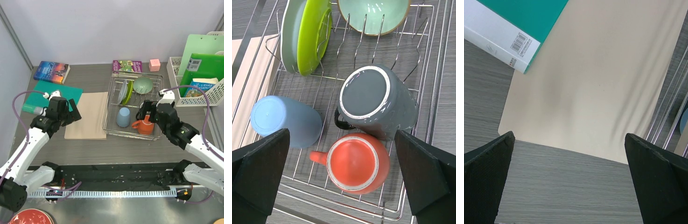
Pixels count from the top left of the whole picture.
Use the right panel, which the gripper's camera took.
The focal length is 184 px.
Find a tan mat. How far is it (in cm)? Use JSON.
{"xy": [598, 70], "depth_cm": 28.7}
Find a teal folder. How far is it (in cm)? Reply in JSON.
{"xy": [526, 19], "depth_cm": 24.5}
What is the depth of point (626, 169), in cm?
33.6
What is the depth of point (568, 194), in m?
0.31
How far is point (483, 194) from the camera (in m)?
0.10
